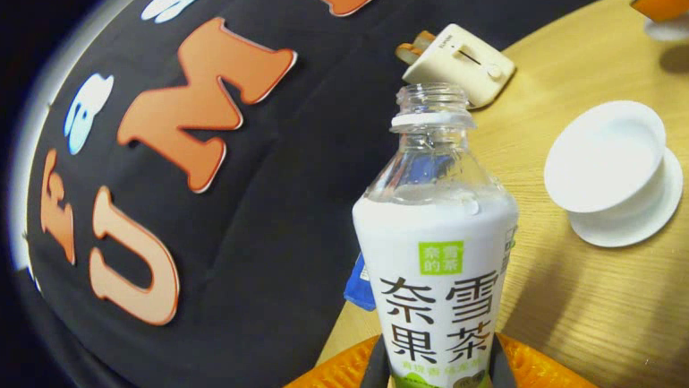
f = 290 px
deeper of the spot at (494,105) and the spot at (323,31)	the spot at (323,31)
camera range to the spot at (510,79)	0.392 metres
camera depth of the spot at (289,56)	0.513 metres
